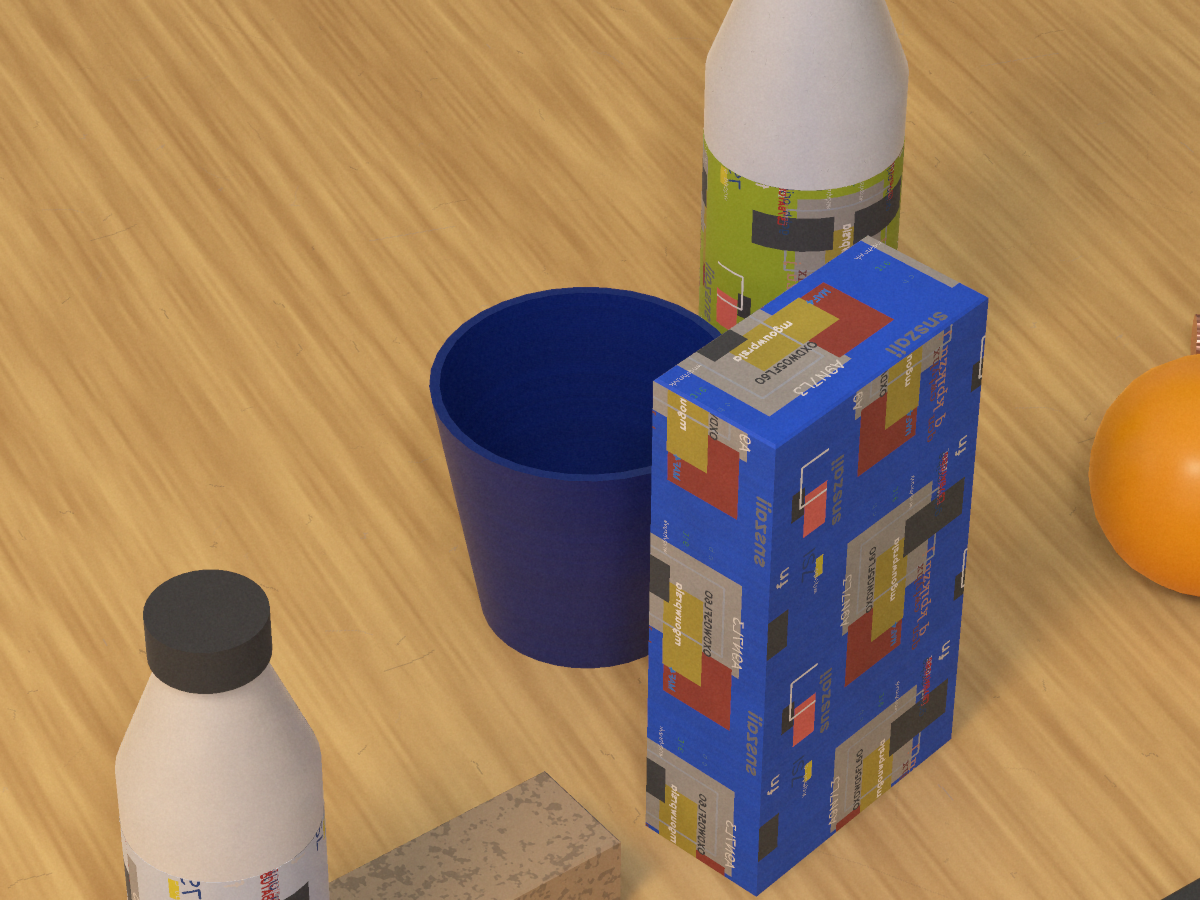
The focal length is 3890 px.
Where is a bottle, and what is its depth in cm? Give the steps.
Pixel: (218, 756)
Opposite edges: (122, 742), (312, 732)
Size in the image = √((312 − 122)² + (742 − 732)²) = 190 px
Physical size ≈ 4.6 cm
Distance from the camera = focal length × physical size / size in the image = 3890 × 4.6 / 190 = 94.2 cm
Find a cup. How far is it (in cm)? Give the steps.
Pixel: (568, 418)
Opposite edges: (509, 645), (591, 287)
Size in the image = √((591 − 509)² + (645 − 287)²) = 367 px
Physical size ≈ 10.9 cm
Distance from the camera = focal length × physical size / size in the image = 3890 × 10.9 / 367 = 115.5 cm
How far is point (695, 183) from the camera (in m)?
1.339
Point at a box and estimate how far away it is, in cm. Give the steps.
Pixel: (809, 558)
Opposite edges: (775, 880), (827, 263)
Size in the image = √((827 − 775)² + (880 − 263)²) = 619 px
Physical size ≈ 17.5 cm
Distance from the camera = focal length × physical size / size in the image = 3890 × 17.5 / 619 = 110.0 cm
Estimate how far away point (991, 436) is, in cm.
123.2
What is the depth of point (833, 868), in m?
1.083
